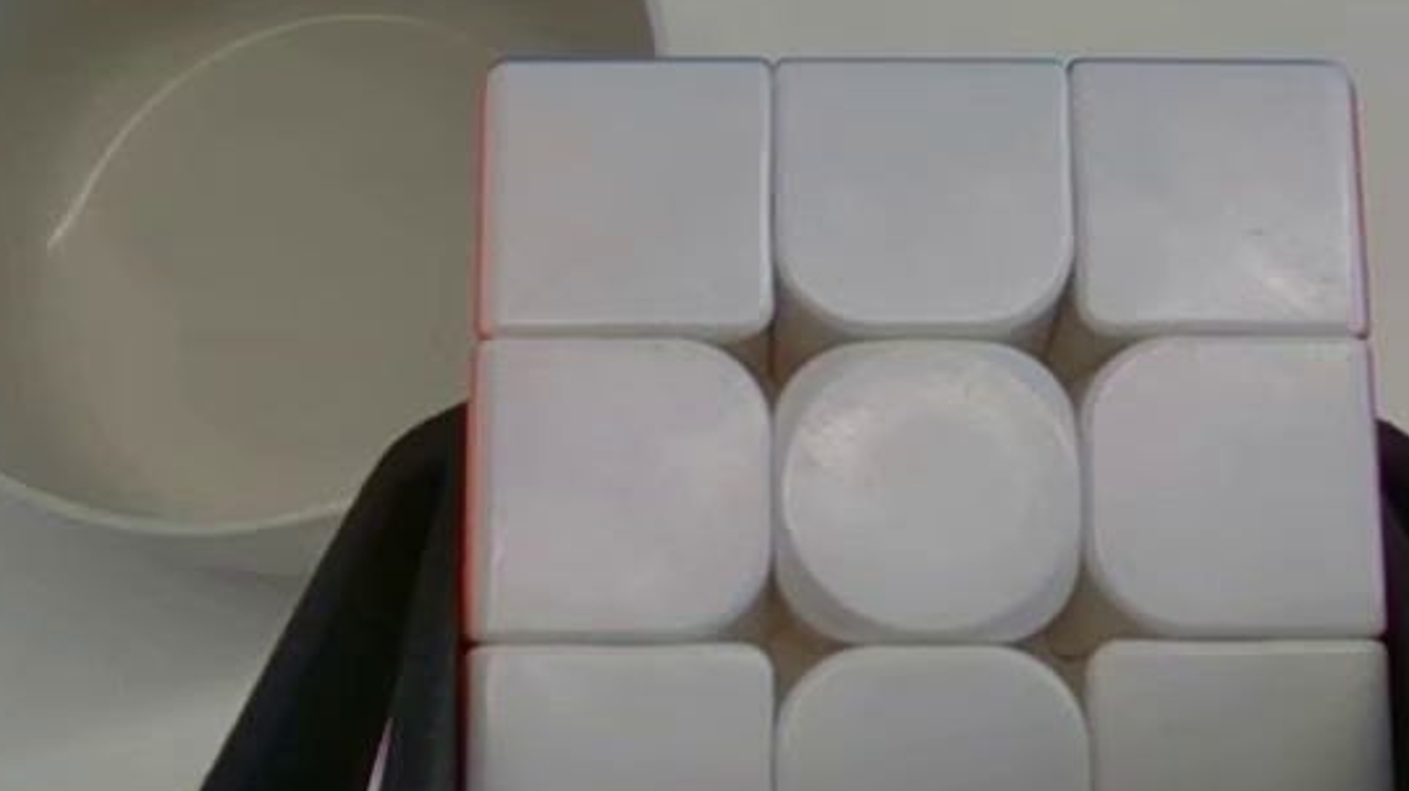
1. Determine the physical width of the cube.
I'd put it at 2.0 centimeters.
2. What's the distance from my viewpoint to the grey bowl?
Depth: 27.8 centimeters.
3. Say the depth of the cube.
Roughly 10.8 centimeters from the viewpoint.
